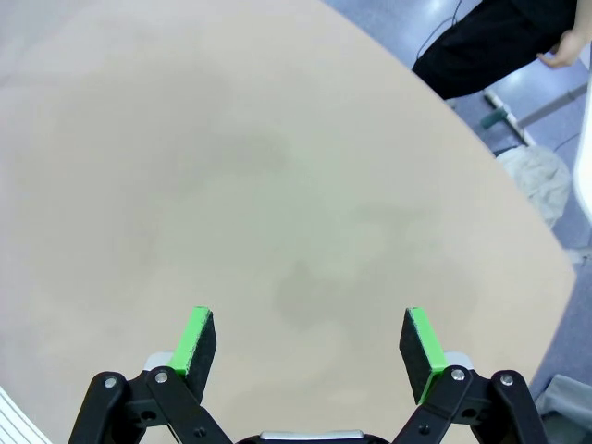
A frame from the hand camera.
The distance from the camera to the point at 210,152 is 0.309m.
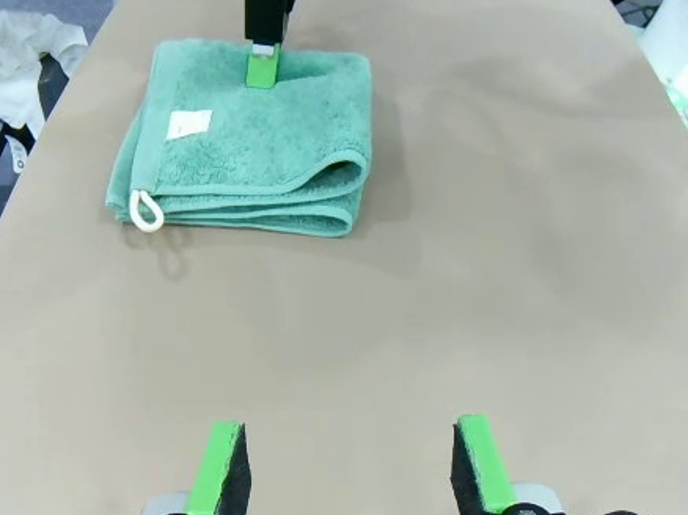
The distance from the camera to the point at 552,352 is 0.337m.
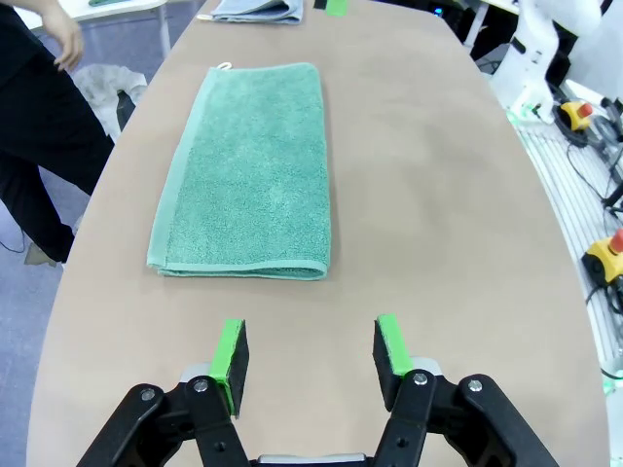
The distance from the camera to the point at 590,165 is 0.735m.
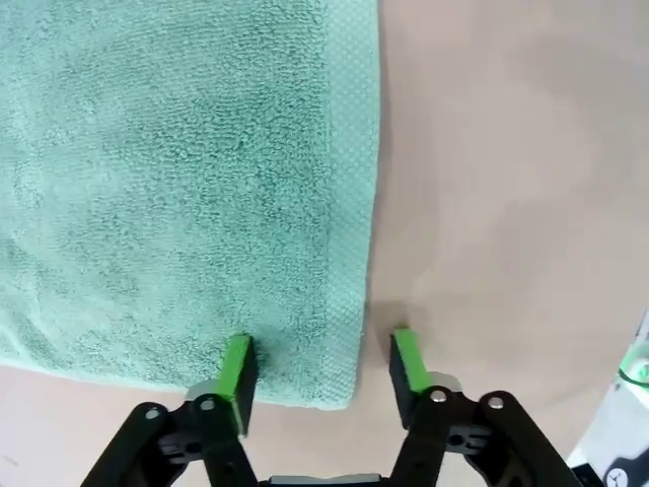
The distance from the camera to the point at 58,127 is 0.114m.
